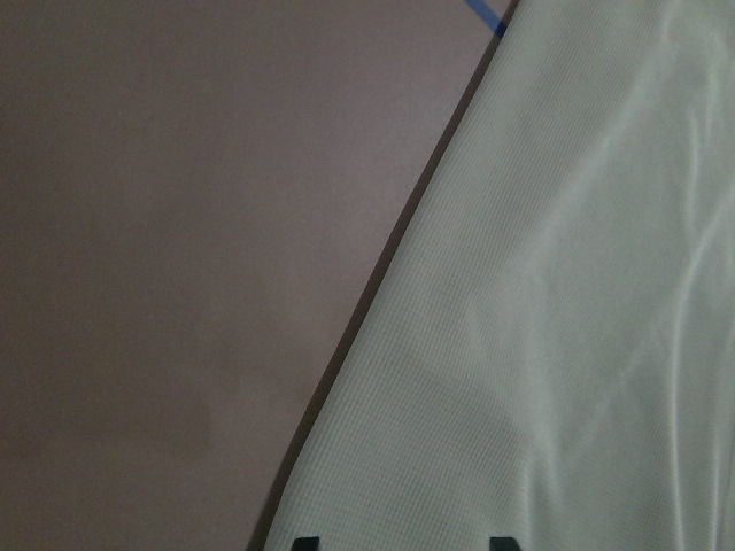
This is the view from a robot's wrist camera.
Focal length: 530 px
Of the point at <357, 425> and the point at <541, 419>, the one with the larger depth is the point at <541, 419>.
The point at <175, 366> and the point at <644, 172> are 27.9 cm apart.
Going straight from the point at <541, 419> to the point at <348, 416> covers 10.2 cm.
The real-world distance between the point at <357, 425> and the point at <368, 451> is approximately 1.1 cm.
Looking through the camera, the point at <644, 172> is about 31.3 cm away.
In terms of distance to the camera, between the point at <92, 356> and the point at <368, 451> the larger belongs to the point at <368, 451>.
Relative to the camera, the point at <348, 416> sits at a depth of 20.9 cm.
